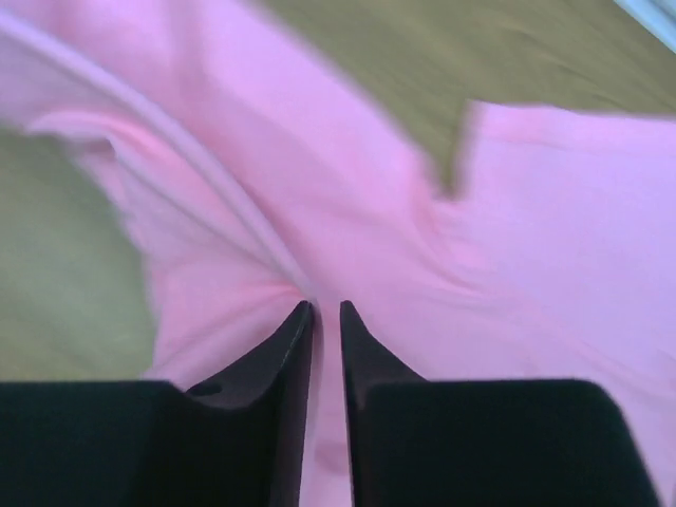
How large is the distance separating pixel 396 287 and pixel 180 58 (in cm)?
16.8

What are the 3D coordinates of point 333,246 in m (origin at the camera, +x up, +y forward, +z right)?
(0.006, 0.232, -0.004)

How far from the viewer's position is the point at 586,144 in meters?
0.265

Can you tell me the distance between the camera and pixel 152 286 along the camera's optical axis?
0.230m

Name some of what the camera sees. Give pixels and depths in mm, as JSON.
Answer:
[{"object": "t-shirt", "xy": [349, 243], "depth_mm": 233}]

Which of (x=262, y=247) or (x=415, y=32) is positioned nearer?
(x=262, y=247)

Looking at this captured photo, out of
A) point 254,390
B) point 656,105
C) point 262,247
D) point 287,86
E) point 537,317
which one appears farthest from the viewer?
point 656,105

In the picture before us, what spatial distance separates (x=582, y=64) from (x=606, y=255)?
0.408 feet

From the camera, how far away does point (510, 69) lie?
264 millimetres

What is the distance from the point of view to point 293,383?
0.306ft

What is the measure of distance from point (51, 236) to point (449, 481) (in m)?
0.272

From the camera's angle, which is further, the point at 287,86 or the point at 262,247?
the point at 287,86

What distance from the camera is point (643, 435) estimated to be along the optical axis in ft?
0.870

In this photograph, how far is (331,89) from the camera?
0.776 feet

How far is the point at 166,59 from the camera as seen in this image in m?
0.214

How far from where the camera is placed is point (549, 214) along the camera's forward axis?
0.850 feet

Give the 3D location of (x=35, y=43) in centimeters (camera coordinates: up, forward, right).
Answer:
(9.8, 19.1, -14.1)

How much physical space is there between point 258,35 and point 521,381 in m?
0.241
